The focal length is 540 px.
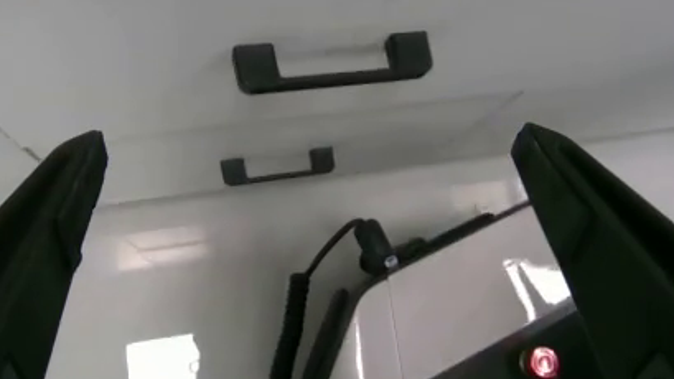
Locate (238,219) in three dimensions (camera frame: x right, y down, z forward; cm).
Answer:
(-11.7, 3.6, 62.5)

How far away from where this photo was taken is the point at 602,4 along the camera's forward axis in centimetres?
29.9

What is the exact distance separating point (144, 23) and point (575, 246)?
177 mm

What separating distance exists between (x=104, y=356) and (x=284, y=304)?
8.17 inches

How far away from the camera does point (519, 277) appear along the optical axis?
0.496 metres

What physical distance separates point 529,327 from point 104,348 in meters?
0.433

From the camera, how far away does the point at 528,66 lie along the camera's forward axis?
378 mm

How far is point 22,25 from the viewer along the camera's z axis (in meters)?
0.191

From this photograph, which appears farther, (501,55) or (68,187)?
(501,55)

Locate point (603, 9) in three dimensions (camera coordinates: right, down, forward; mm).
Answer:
(143, -98, 307)

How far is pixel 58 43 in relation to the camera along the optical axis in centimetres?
21.0

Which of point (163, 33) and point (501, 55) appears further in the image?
point (501, 55)

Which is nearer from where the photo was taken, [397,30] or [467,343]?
[397,30]

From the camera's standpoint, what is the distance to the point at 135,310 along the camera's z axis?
0.584 metres

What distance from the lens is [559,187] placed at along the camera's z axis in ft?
0.378

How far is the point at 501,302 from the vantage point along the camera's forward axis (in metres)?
0.487

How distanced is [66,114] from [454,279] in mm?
341
